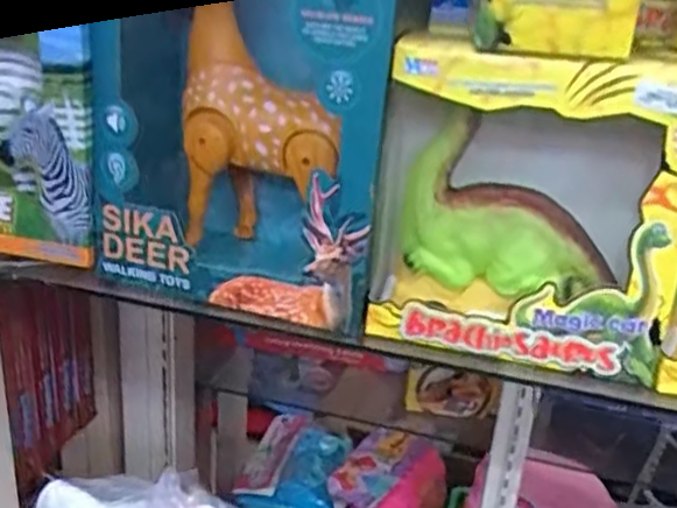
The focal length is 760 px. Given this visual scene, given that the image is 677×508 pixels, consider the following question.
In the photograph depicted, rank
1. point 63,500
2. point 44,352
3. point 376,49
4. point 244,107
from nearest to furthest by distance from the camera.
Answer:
point 376,49
point 244,107
point 63,500
point 44,352

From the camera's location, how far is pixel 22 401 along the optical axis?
831mm

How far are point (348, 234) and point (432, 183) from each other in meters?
0.071

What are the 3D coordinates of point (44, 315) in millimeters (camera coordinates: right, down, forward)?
(-277, 58, 707)

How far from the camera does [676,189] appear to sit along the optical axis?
464 millimetres

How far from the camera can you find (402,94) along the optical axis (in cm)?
50.0

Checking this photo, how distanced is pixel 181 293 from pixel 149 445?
495 mm

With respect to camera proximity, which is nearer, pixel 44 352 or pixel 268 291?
pixel 268 291

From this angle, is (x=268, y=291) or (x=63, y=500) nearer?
(x=268, y=291)

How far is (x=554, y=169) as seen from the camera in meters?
0.535

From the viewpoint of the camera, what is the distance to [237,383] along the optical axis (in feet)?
3.955

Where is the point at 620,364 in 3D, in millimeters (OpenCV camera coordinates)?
(186, 73, 511)

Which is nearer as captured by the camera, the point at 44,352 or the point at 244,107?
the point at 244,107

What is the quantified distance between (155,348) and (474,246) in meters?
0.508

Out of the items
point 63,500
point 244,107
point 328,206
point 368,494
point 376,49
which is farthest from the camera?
point 368,494

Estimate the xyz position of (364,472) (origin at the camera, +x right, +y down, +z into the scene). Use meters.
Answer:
(0.038, 0.328, 1.145)

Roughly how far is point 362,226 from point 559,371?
165mm

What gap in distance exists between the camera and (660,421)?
1.853 m

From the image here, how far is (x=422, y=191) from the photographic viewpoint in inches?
21.09

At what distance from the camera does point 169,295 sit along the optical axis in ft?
1.919

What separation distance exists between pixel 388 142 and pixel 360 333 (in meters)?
0.137

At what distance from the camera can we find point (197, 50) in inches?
23.41

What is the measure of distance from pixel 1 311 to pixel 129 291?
0.683 ft
